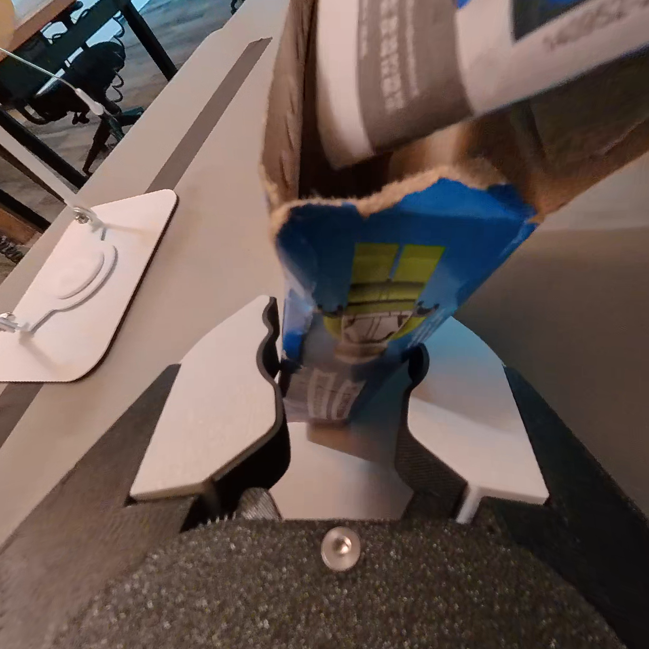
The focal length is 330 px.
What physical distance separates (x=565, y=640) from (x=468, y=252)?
5.7 cm

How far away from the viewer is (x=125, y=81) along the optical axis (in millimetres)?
3151

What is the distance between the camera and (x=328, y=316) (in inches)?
3.04

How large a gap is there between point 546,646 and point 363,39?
88mm

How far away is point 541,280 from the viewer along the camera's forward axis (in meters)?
0.182

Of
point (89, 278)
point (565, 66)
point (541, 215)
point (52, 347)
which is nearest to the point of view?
point (565, 66)

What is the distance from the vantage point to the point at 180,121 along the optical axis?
0.476 metres

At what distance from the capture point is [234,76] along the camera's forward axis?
0.486 m

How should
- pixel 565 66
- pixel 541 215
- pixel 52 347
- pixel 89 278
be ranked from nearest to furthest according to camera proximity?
pixel 565 66 → pixel 541 215 → pixel 52 347 → pixel 89 278

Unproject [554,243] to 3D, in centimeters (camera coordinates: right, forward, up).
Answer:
(14.1, 18.9, 4.9)

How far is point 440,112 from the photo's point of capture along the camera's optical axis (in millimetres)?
41

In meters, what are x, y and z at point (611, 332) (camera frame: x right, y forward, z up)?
(0.148, 0.157, -0.004)

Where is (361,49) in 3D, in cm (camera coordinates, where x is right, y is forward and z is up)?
(0.6, 5.1, 4.3)

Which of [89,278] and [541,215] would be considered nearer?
[541,215]

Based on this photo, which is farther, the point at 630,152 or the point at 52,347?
the point at 52,347

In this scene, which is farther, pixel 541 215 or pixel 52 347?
pixel 52 347

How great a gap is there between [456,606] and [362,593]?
1.3cm

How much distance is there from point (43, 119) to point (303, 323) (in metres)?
2.757

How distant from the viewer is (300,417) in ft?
0.501

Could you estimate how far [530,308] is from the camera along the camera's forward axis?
177mm

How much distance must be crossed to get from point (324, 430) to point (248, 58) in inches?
22.33

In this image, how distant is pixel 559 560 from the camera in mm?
49

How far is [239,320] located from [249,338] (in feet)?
0.038
